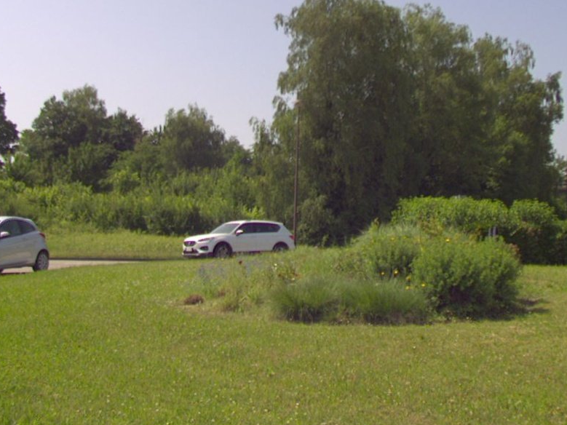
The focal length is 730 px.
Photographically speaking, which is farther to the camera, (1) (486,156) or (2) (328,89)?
(1) (486,156)

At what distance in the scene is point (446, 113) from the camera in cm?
5188

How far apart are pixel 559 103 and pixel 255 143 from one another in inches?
1680

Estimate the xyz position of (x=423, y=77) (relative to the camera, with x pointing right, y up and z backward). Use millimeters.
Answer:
(10567, 9959, -55611)

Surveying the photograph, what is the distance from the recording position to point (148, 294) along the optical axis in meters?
10.9

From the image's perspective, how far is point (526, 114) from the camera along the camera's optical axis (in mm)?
71926

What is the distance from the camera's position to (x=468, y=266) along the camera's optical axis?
8.50 metres

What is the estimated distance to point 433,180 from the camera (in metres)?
55.3

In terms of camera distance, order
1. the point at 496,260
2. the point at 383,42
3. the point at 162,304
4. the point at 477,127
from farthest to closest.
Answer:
1. the point at 477,127
2. the point at 383,42
3. the point at 162,304
4. the point at 496,260

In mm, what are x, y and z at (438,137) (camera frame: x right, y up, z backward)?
(11287, 5334, -54017)

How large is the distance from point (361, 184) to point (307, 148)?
4.15 m

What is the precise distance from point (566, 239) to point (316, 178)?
96.8 feet

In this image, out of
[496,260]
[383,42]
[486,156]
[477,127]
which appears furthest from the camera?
[477,127]

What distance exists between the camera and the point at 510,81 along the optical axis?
7184 cm

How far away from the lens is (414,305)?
8.22m

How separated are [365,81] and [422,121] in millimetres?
6689

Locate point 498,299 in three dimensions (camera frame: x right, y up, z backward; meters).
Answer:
(2.55, -1.00, -8.87)

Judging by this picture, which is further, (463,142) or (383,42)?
(463,142)

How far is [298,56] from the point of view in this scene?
4721 cm

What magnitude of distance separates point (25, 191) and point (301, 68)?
25.0 meters

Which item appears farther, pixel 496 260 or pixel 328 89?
pixel 328 89

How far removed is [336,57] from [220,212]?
1281cm

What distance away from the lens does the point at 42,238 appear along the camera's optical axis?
62.5ft
